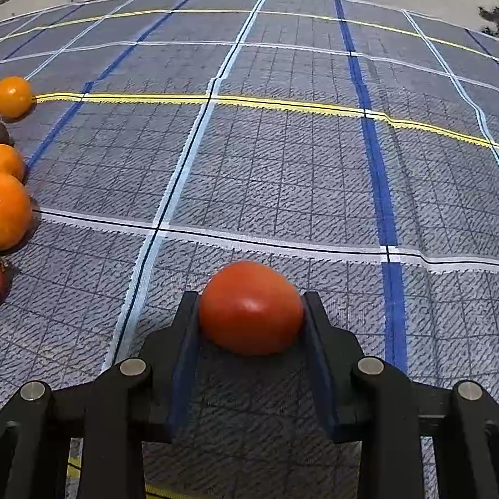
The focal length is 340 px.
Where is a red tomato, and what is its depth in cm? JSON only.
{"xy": [251, 307], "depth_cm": 10.0}
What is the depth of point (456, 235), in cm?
14.8
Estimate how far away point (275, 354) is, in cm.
11.7
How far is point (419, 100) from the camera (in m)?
0.228
